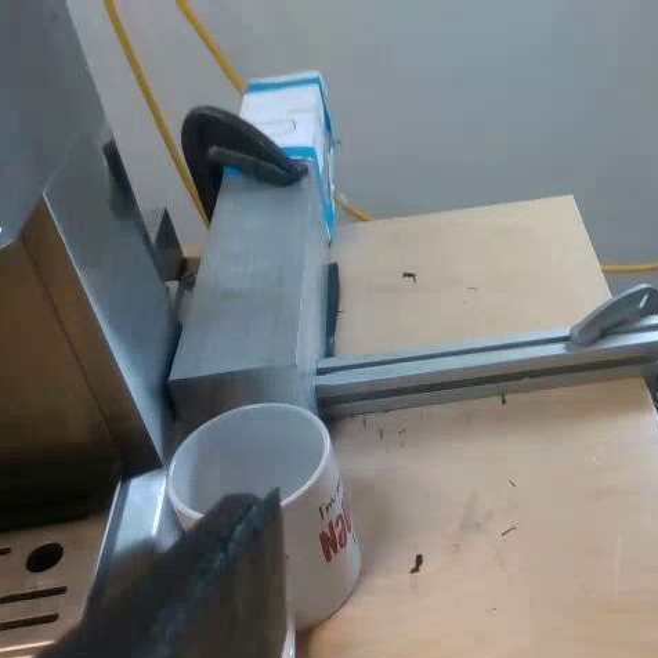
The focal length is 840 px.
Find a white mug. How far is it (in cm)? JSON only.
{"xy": [257, 448], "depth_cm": 45.9}
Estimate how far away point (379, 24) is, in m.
1.134
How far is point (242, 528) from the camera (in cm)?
10.1
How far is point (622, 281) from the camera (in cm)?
142.0
